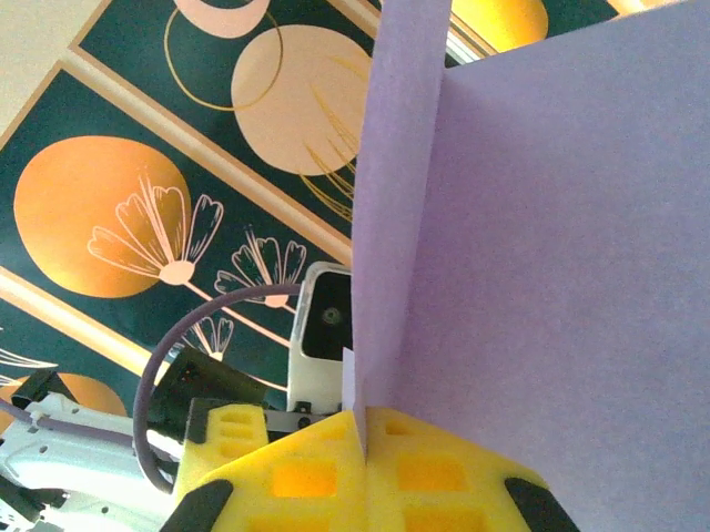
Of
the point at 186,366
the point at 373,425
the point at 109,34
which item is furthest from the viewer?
the point at 109,34

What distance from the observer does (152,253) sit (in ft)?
2.335

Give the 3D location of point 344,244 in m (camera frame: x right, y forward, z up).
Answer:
(-0.018, 0.772, 0.046)

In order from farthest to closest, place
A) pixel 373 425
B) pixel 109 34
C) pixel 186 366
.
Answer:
pixel 109 34
pixel 186 366
pixel 373 425

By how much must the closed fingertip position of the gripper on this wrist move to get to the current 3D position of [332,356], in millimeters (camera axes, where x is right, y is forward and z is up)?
(-13, 116, -6)

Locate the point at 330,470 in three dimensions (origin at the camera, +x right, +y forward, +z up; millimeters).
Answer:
(-4, 70, -32)

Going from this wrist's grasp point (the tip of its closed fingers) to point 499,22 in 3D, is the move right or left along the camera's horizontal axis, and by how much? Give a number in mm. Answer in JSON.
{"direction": "right", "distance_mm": 229}

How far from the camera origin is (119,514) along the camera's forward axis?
1.243 ft

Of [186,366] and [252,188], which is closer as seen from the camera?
[186,366]

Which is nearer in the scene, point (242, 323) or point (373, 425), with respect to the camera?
point (373, 425)

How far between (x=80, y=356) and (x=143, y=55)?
19.45 inches

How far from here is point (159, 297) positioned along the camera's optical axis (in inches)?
28.40

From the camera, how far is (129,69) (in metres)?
0.675

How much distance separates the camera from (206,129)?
2.329 ft

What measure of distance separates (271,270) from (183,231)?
0.514 ft

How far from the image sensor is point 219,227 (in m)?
0.728

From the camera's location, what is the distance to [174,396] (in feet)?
0.802

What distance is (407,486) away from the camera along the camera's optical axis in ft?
0.234

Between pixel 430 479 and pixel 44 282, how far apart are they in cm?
80.4

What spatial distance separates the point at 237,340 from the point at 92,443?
42.1 centimetres

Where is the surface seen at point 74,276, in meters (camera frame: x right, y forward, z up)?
(-0.449, 0.698, -0.009)

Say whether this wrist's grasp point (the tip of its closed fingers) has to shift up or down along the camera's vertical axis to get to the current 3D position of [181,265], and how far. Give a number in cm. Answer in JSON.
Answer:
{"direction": "up", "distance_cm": 4.3}

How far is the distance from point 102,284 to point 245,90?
39.3 centimetres

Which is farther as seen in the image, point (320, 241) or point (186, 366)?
point (320, 241)

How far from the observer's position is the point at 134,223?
27.63 inches

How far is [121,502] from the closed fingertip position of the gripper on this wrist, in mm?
318

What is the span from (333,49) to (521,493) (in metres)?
0.802
